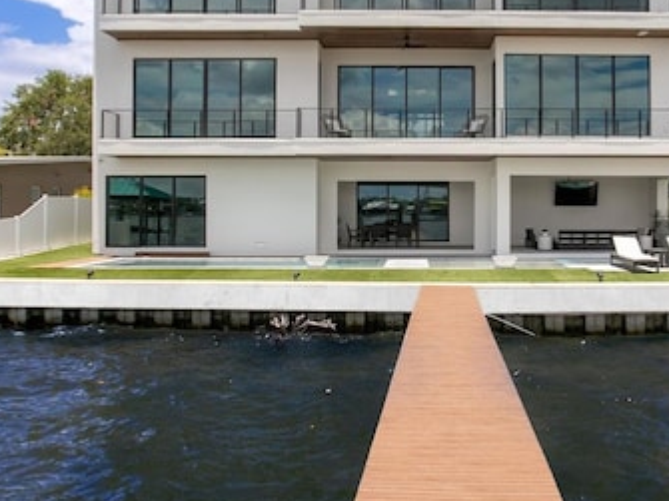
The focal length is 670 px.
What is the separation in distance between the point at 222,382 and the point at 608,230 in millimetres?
15829

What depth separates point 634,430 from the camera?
358 inches

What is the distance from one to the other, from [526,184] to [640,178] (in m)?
4.12

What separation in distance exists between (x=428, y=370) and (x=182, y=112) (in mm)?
15928

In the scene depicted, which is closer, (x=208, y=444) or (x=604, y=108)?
(x=208, y=444)

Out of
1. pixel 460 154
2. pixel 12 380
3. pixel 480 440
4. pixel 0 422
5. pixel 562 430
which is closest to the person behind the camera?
pixel 480 440

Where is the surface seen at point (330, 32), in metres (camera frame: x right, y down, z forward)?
(-0.09, -6.93, 21.08)

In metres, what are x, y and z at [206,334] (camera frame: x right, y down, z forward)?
(-2.80, 1.86, 15.99)

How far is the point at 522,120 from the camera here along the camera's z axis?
20.4m

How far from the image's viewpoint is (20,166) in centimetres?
3030

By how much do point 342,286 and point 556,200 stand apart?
1126 cm

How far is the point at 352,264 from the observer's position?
19747mm

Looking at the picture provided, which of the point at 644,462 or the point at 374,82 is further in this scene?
the point at 374,82

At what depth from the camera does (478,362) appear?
9778mm

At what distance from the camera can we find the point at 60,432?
10435 millimetres

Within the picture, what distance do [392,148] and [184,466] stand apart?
13.2m

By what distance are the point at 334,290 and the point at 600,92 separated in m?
11.4

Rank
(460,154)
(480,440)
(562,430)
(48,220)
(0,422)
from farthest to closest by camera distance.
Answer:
(48,220) > (460,154) > (0,422) > (562,430) > (480,440)

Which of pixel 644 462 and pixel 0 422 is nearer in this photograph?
pixel 644 462

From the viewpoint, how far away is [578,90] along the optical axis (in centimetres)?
2025

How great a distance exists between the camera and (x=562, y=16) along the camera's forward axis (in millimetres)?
19208

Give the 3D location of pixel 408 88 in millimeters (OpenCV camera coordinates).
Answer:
(2508, -5467, 22130)

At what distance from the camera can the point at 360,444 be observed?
30.2 ft
